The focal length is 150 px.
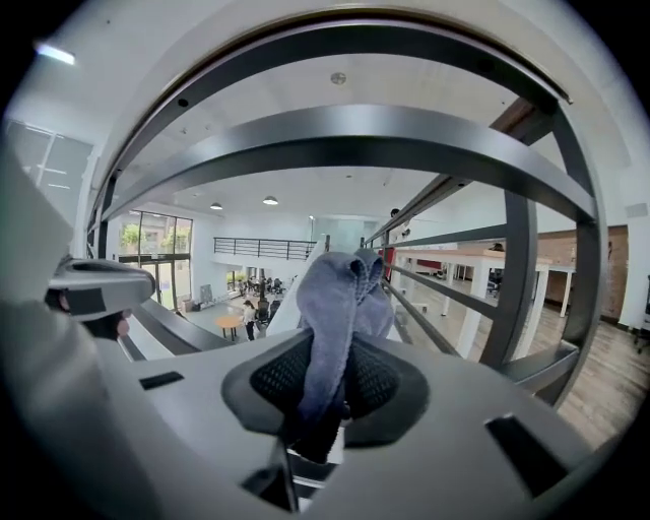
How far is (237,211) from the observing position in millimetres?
7282

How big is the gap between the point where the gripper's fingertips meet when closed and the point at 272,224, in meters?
7.62

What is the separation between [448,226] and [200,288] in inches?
477.90

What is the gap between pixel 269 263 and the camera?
688.8 cm

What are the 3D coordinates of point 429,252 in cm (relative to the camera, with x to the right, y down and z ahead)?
(77.1, -3.2, 102.2)

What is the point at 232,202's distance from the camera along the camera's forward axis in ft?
23.11

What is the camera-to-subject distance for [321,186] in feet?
20.97

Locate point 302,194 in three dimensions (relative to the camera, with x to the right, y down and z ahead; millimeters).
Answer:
(-1053, -2781, 6554)

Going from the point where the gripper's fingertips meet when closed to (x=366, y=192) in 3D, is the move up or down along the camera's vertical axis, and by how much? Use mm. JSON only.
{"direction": "up", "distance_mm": 2736}

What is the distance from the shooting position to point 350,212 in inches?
245.29

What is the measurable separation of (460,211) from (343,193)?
4.77 m

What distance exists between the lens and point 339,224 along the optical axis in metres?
8.05

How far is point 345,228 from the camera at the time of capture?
8.00m

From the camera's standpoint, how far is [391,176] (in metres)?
4.78

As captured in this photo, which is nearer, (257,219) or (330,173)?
(330,173)

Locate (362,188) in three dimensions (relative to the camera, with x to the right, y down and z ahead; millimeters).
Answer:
(1529, -2874, 6069)

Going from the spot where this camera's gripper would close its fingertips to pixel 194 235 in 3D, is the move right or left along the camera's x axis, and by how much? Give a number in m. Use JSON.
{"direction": "left", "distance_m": 6.589}

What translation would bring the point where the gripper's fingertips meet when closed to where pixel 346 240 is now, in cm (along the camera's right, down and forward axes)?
(111.0, -91.3, 783.7)

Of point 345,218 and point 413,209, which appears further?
point 345,218

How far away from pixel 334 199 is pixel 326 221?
6.343 ft

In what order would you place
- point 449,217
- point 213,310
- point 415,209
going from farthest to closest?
point 213,310 > point 449,217 > point 415,209

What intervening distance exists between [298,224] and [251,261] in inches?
114.70

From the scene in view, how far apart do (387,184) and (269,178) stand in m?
4.91

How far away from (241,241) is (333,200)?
5.04 m

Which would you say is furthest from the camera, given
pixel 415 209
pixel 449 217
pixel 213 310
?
pixel 213 310

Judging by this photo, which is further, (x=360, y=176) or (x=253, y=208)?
(x=253, y=208)

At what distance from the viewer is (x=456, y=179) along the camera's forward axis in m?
0.41
